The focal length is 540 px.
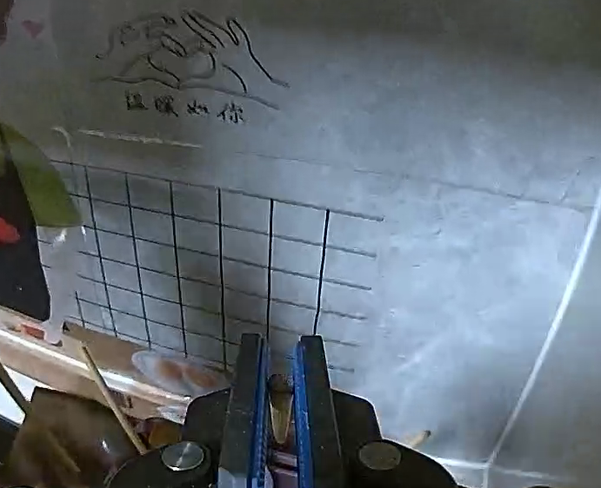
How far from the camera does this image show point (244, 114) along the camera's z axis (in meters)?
0.353

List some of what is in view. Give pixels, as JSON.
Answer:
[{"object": "wooden stick", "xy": [279, 398]}]

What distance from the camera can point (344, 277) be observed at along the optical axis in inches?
15.90

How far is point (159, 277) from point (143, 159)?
113 mm

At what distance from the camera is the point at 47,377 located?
1.894 ft

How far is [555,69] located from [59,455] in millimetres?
567

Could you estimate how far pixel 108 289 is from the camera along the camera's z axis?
1.596ft

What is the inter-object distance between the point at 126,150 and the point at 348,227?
0.590 ft

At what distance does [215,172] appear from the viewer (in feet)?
1.261

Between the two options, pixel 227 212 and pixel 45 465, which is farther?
pixel 45 465

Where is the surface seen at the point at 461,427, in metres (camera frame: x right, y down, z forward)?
(0.148, 0.170, 0.459)

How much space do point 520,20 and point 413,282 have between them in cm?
20.0

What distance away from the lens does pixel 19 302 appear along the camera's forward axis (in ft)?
1.795

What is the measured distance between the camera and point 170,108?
0.366 meters

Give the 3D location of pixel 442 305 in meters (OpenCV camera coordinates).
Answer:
(0.107, 0.047, 0.392)

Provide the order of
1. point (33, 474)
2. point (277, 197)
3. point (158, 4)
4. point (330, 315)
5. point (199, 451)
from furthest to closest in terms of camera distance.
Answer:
point (33, 474)
point (330, 315)
point (277, 197)
point (158, 4)
point (199, 451)

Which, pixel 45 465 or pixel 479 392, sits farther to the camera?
pixel 45 465

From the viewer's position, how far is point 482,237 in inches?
13.92
